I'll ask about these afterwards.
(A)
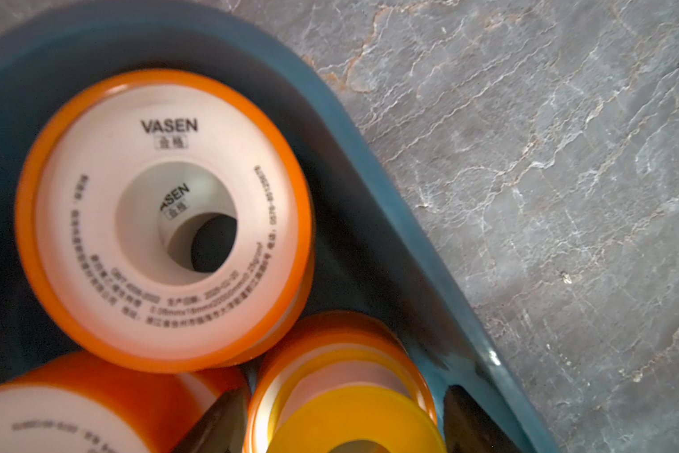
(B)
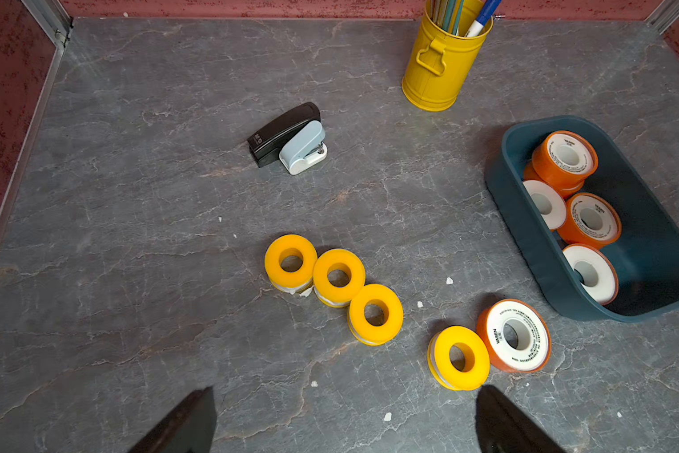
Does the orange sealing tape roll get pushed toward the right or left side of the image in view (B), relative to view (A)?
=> right
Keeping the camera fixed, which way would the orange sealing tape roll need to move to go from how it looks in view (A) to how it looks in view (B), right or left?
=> right
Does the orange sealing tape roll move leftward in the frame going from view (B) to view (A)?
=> yes
